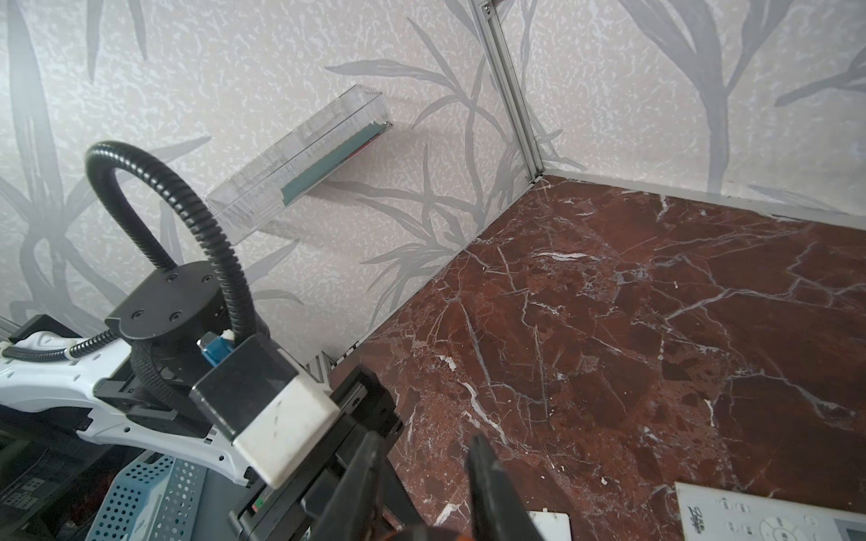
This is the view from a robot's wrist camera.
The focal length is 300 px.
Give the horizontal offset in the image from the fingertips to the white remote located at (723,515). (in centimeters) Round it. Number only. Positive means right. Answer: 27
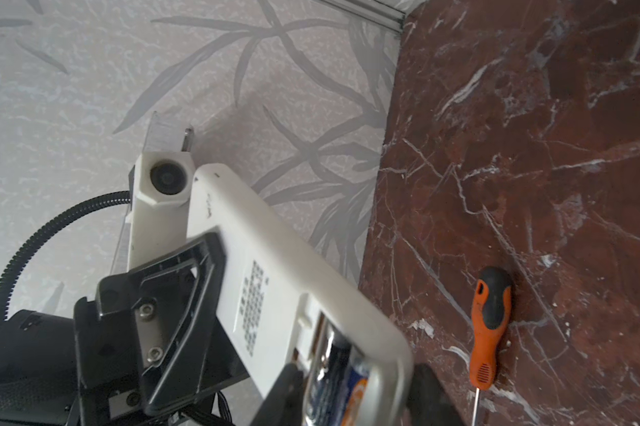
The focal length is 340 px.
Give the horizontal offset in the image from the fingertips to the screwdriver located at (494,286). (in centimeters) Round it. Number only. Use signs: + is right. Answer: 13
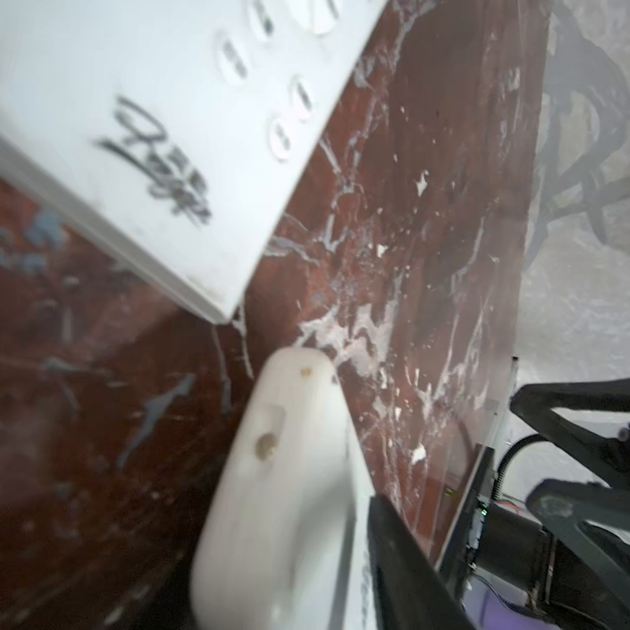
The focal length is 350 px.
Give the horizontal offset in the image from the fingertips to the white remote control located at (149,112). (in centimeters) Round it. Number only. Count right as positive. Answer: -2
